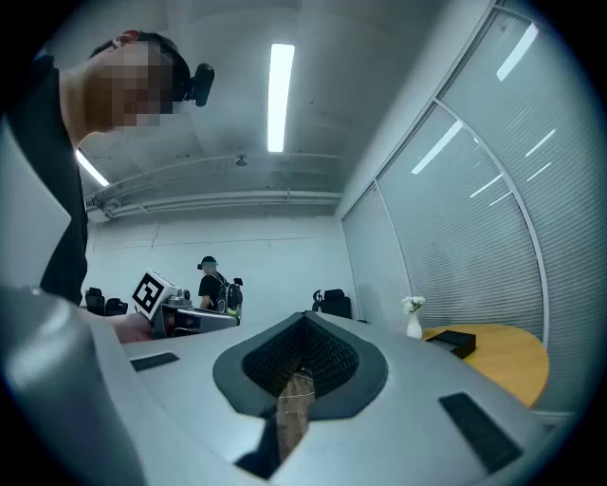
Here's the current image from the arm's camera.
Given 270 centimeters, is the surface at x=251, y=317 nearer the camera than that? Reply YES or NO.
YES
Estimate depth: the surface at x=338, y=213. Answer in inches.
106.1 inches
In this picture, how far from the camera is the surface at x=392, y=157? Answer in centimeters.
127.6 centimeters
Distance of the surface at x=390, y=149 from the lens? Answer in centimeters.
128.0 centimeters
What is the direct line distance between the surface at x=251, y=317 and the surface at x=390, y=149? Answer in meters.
2.904 meters
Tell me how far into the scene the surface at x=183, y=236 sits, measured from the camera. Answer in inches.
88.8 inches
